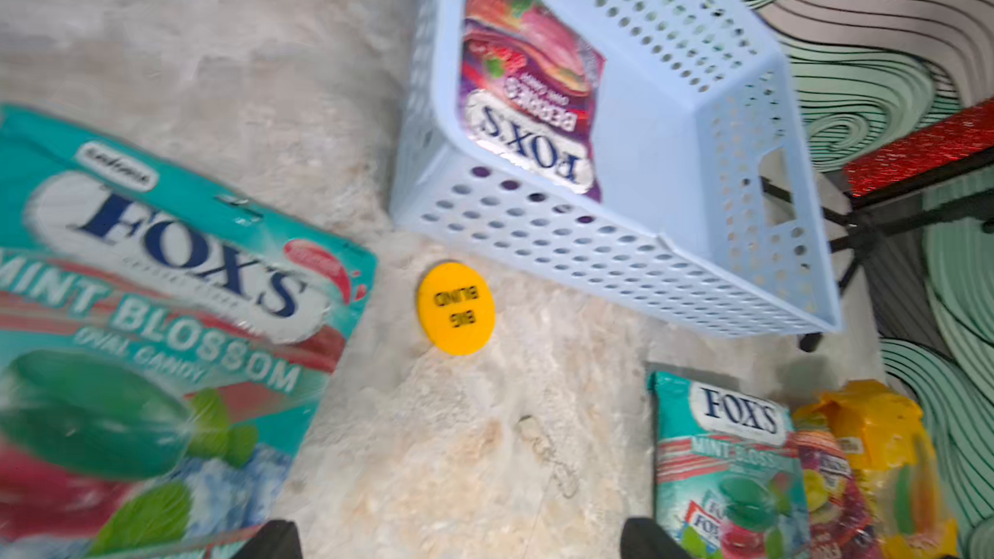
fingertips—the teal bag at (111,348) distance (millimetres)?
I estimate 125 millimetres.
